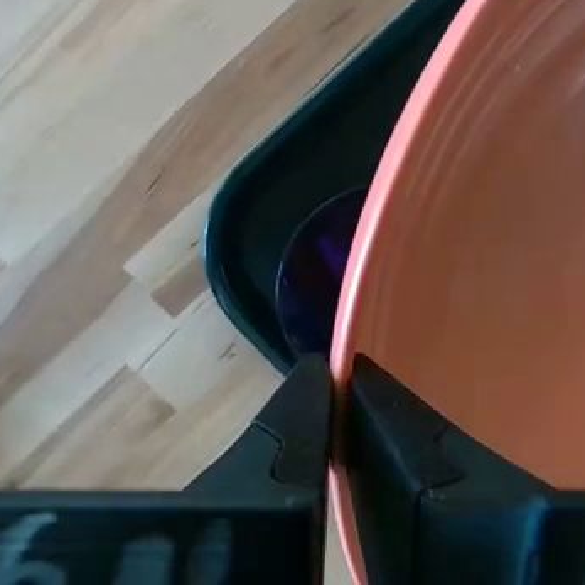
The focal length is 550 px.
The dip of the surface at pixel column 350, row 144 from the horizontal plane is 1°.
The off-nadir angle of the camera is 12°.
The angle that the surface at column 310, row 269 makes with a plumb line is 86°.
